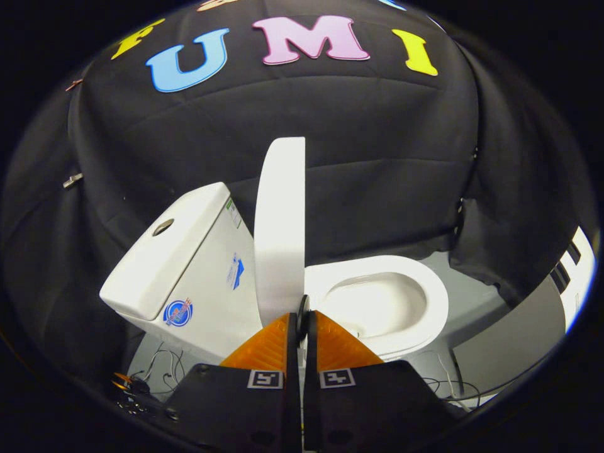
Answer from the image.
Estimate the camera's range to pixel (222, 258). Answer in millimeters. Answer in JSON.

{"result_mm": 352}

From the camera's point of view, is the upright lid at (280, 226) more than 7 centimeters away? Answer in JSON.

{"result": true}

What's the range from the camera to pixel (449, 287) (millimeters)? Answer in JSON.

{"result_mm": 795}

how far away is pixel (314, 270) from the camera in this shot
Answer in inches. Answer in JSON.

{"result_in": 20.7}

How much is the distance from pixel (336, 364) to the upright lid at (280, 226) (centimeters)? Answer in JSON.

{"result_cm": 9.6}

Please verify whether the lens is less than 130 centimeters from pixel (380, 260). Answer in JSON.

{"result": true}

